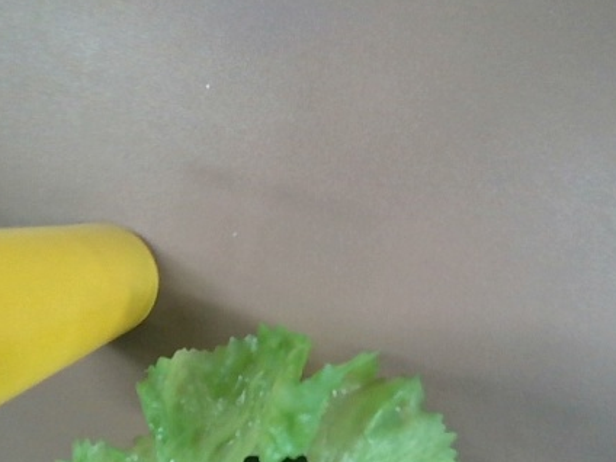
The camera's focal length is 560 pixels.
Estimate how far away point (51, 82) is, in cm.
22.6
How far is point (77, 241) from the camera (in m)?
0.178
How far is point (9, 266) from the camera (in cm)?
13.5
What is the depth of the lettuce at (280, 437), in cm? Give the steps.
True size ≈ 12.3 cm
Endpoints: (73, 456), (442, 424)
Apparent size = √((442 − 73)² + (456 − 424)²) = 370 px
Distance from the camera = focal length × true size ÷ apparent size = 560 × 12.3 ÷ 370 = 18.6 cm
